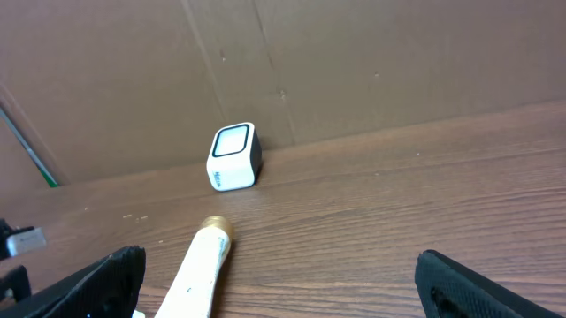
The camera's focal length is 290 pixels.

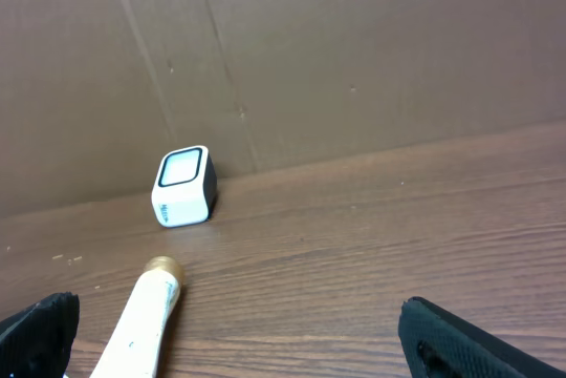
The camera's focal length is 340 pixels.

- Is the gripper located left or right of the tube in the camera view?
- Right
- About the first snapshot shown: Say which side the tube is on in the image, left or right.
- Left
